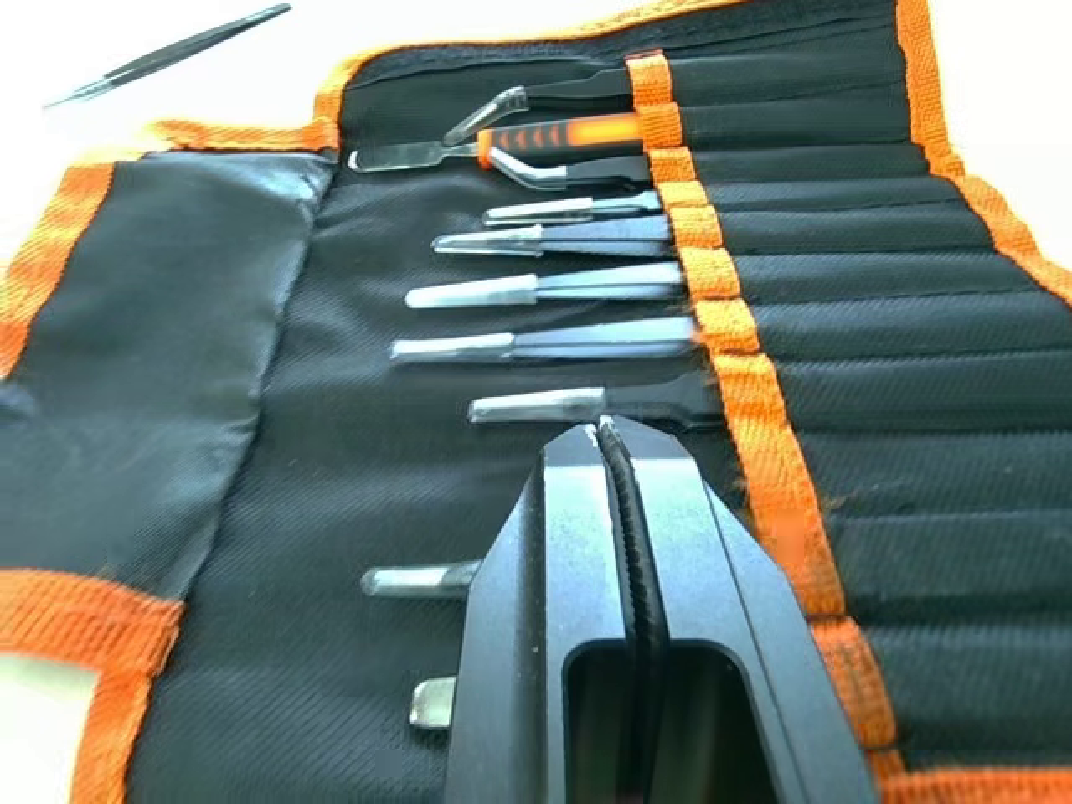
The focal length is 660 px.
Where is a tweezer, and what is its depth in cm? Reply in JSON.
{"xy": [645, 339], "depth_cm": 12.1}
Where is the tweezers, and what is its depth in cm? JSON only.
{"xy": [642, 662], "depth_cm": 6.0}
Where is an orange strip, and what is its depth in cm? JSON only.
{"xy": [103, 627], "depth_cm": 8.8}
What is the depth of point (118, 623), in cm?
8.8
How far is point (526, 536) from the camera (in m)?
0.071
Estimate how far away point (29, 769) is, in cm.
8.5
